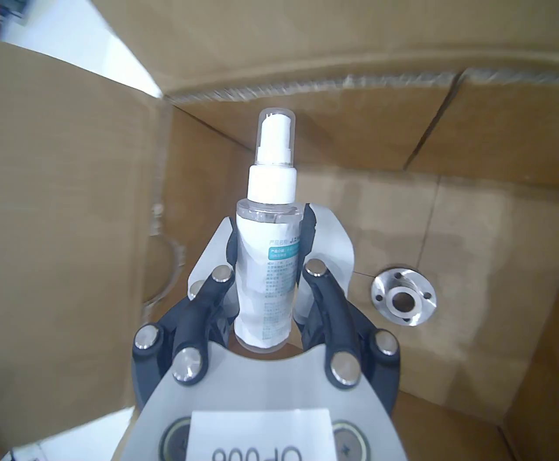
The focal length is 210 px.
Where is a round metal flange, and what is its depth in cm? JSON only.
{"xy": [402, 295], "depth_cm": 18.9}
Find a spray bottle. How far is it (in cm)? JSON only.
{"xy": [268, 218], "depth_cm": 10.8}
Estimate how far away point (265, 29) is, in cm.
7.5
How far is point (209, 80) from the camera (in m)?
0.110
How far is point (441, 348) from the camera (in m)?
0.187
